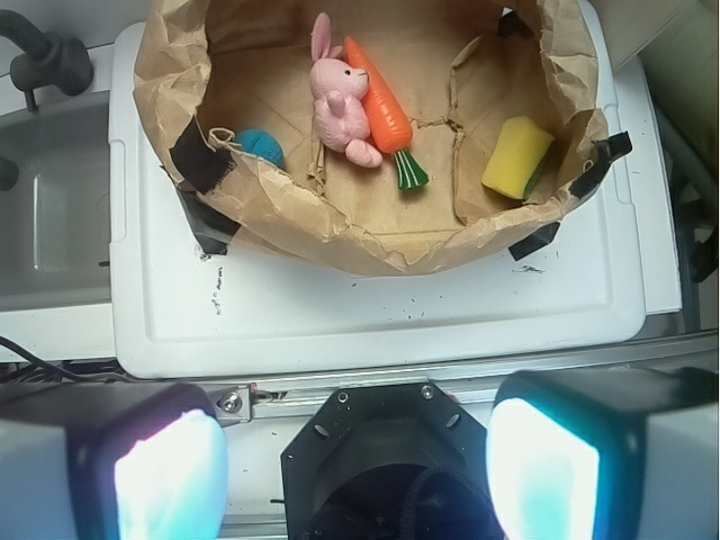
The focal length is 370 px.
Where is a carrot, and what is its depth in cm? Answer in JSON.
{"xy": [381, 114], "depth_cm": 26.4}
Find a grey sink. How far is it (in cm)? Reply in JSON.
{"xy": [56, 214], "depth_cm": 34.8}
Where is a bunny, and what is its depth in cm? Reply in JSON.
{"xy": [338, 97], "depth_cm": 23.6}
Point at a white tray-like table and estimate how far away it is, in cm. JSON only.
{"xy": [371, 315], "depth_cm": 28.0}
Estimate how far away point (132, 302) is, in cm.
28.1
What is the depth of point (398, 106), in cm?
26.7
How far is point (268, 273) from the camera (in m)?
0.282
